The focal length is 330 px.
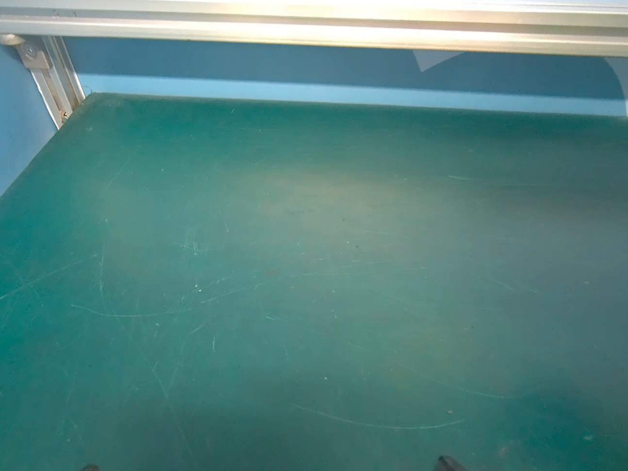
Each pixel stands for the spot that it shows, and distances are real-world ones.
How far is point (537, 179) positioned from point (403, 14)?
0.569 feet

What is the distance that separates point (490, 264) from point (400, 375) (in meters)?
0.108

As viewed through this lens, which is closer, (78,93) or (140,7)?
(140,7)

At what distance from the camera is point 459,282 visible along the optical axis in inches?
8.89

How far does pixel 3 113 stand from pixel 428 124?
0.424m

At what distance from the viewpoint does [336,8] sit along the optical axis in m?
0.323

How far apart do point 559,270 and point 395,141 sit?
0.533 ft

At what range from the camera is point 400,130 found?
1.153 ft

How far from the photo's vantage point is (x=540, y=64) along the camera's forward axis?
0.381 meters

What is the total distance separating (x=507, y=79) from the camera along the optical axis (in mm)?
389

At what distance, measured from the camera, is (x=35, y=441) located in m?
0.123

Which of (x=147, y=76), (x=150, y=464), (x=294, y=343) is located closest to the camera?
(x=150, y=464)

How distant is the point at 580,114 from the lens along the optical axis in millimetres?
407

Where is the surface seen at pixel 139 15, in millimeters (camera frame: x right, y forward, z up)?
(-167, 321, 191)

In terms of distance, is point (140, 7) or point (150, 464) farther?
point (140, 7)

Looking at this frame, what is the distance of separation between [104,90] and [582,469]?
49.6 centimetres

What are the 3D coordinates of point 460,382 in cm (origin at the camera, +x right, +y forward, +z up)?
(7.6, 17.7, -7.3)

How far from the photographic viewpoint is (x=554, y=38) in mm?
351

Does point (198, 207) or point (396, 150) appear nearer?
point (198, 207)

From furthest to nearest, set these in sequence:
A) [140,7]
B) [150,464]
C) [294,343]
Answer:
[140,7]
[294,343]
[150,464]

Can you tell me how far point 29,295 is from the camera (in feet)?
0.578

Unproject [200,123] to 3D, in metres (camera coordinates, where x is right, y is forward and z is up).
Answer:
(-0.116, 0.332, 0.102)

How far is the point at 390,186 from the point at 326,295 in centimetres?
12.1
